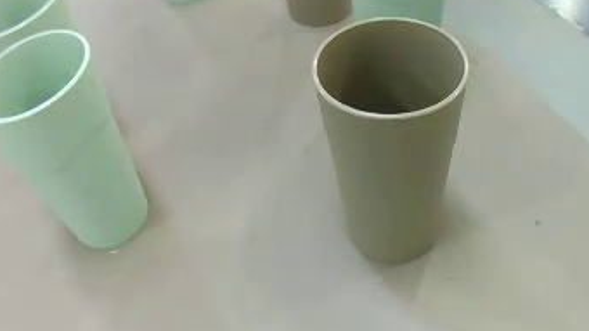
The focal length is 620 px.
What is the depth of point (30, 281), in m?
0.46
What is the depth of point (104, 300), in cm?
44.8
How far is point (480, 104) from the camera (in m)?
0.53
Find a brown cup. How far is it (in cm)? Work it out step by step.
Pixel: (390, 142)
Opposite edges: (332, 154), (458, 124)
Span in pixels = sqrt((458 - 332)^2 + (154 - 124)^2) = 130 px
Actual span ≈ 7.6 cm
Depth = focal length * actual span / span in pixels = 620 * 7.6 / 130 = 36.2 cm
